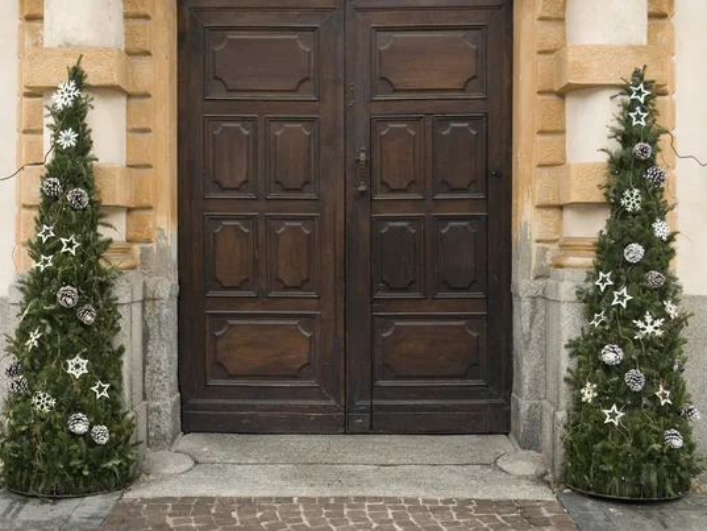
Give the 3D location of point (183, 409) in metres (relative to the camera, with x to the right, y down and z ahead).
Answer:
(-1.34, 1.13, 7.20)

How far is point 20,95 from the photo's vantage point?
6.77 metres

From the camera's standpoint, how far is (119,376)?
608cm

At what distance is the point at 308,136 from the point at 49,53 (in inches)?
79.2

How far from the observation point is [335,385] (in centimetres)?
725

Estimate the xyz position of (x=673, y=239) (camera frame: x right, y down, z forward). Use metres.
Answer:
(2.08, -0.17, 5.98)

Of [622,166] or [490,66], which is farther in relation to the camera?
[490,66]

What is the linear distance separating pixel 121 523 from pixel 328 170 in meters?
3.09

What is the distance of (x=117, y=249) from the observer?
649 cm

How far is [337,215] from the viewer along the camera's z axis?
23.4 ft

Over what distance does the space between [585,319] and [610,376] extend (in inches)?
18.6

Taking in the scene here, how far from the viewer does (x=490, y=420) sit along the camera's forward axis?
722 centimetres

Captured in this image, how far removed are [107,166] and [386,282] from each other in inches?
90.6

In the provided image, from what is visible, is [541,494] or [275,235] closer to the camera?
[541,494]

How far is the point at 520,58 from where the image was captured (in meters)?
6.92

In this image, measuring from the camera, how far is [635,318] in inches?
230

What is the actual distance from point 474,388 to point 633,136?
7.79ft

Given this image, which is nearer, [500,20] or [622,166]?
[622,166]

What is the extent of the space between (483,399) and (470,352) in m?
0.39

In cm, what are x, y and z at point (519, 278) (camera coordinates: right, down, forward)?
(125, 10, 693)

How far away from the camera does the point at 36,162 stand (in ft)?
21.7
